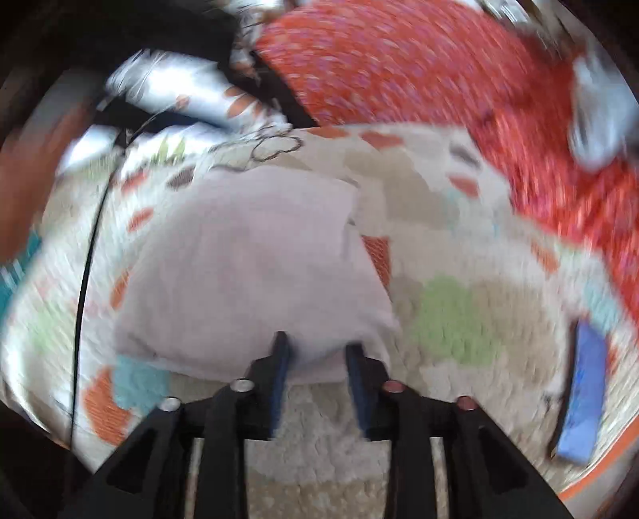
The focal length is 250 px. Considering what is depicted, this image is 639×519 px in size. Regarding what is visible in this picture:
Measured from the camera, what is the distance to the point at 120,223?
1.101 feet

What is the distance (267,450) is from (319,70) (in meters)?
0.649

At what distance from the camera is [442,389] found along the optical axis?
0.495 feet

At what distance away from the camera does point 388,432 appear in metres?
0.063

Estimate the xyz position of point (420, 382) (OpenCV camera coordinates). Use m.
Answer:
(0.078, 0.080, 0.157)

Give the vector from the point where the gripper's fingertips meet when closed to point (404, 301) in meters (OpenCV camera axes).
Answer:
(0.077, -0.013, 0.077)

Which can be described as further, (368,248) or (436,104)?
(436,104)

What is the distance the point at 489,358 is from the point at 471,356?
1.9 centimetres

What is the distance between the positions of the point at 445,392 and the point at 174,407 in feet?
0.569

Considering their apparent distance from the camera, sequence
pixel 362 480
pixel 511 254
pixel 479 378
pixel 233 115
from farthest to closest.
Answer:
1. pixel 233 115
2. pixel 511 254
3. pixel 479 378
4. pixel 362 480

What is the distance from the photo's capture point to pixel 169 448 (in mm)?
47

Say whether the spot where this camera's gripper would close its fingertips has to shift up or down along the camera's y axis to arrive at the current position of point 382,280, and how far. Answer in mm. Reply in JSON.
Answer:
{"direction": "up", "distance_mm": 31}

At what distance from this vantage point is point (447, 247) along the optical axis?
0.819 feet

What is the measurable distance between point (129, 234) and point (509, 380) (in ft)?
1.666

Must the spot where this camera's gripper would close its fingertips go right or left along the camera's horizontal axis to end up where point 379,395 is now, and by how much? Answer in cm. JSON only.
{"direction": "right", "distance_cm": 2.1}

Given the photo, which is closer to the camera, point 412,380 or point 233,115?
point 412,380

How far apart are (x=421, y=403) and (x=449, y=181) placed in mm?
370

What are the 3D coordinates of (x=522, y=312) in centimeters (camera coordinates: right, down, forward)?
(21.2, 4.0, 18.3)

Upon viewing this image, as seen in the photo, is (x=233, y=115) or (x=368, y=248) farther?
(x=233, y=115)

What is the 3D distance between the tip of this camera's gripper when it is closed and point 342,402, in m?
0.060

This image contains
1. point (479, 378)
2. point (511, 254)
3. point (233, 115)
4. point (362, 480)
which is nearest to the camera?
point (362, 480)

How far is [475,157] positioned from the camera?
1.257 ft

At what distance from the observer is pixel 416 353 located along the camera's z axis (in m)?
0.173

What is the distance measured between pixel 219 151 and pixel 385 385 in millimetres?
525

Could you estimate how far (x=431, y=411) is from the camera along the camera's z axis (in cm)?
6.4

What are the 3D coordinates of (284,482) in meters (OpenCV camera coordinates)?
(-0.020, 0.135, 0.116)

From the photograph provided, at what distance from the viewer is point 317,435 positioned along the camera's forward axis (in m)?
0.138
